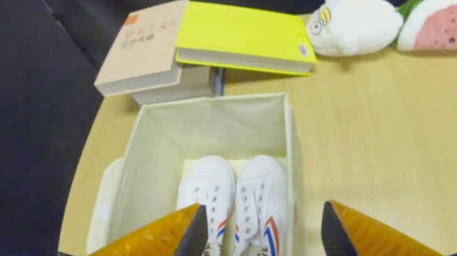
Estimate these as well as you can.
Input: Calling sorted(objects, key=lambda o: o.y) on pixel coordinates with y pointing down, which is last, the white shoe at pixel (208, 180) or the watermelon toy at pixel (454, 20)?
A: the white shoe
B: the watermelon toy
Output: A
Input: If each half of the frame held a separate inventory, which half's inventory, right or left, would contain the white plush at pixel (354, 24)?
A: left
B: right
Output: B
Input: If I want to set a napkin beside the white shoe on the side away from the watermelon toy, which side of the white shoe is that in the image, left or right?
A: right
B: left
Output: B
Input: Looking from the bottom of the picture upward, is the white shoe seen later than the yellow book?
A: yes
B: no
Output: B
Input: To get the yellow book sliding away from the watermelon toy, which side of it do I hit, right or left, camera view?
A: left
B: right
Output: B
